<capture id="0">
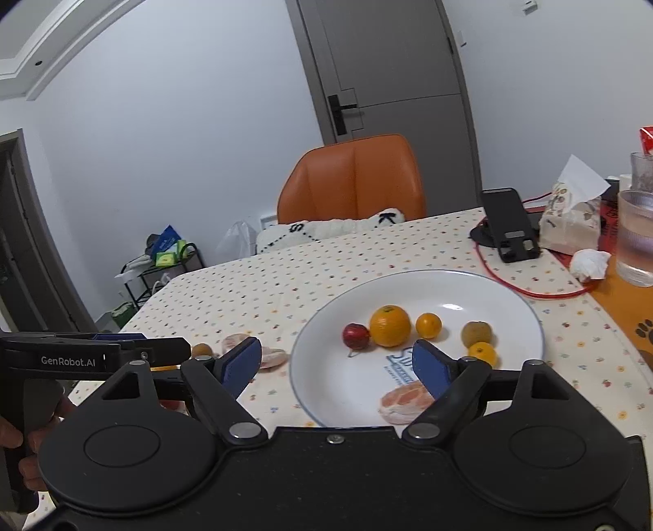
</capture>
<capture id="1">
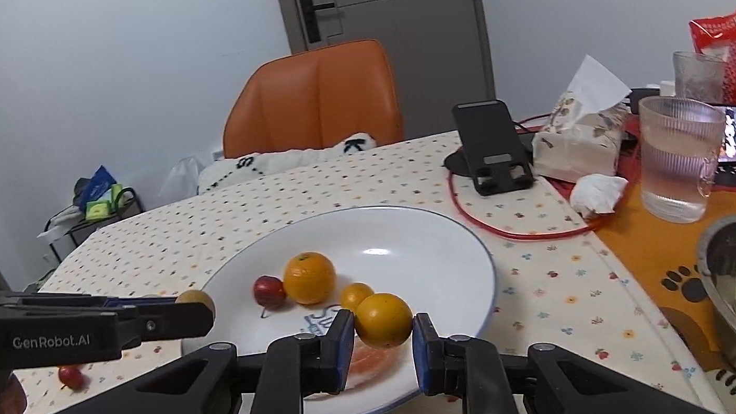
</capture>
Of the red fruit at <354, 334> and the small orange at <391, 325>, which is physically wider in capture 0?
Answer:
The small orange.
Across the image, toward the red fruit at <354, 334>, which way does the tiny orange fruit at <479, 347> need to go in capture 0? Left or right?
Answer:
Left.
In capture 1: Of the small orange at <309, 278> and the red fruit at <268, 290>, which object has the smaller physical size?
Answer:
The red fruit.
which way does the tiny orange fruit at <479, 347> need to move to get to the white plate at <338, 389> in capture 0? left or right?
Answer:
Left.
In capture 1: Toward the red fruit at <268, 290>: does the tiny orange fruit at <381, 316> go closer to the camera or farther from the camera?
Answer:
Farther.
